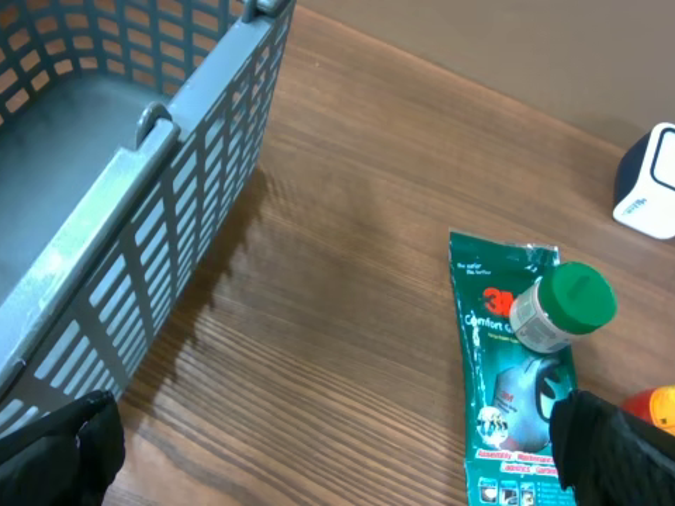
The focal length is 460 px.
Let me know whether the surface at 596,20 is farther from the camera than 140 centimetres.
nope
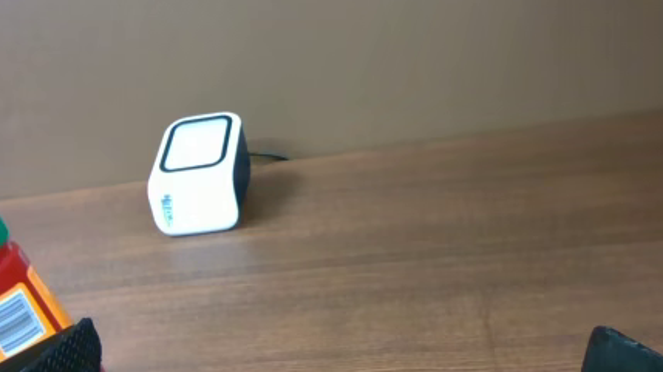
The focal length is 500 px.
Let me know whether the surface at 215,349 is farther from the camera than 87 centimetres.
nope
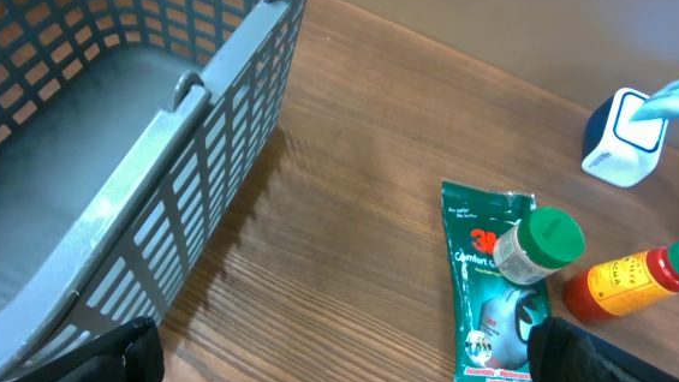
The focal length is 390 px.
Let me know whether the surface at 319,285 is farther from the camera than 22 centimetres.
yep
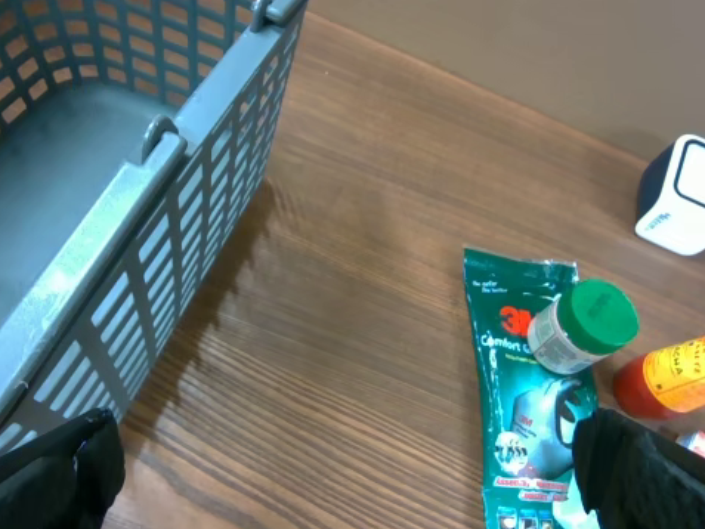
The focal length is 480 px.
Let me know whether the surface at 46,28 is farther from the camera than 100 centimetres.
nope
